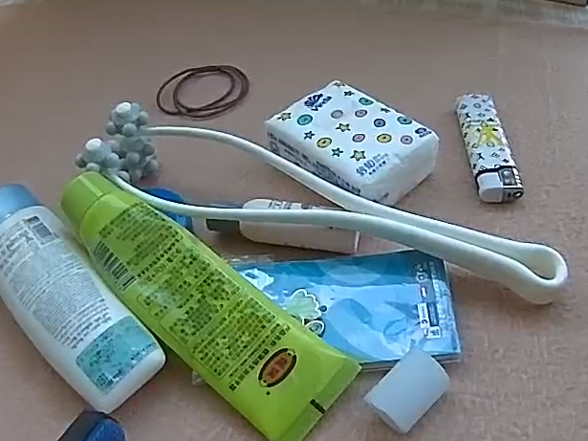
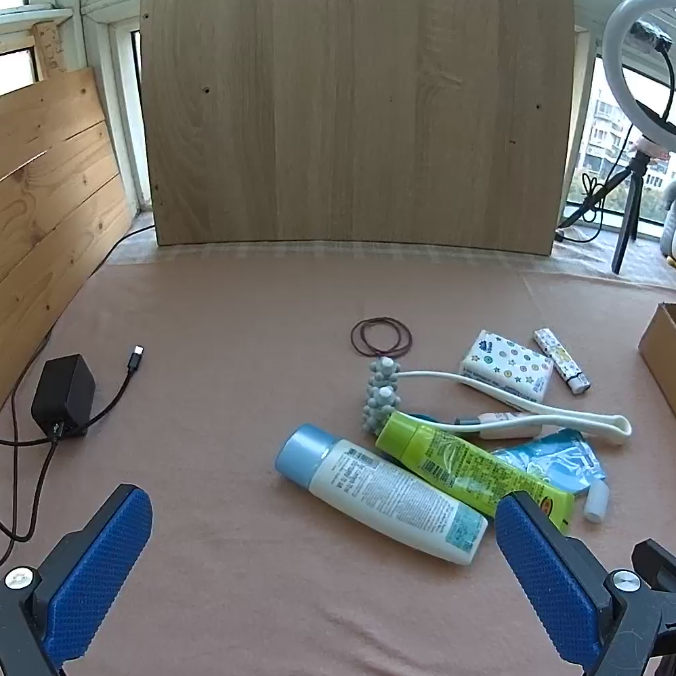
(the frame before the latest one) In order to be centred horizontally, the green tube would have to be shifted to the right.
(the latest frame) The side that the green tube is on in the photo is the right.
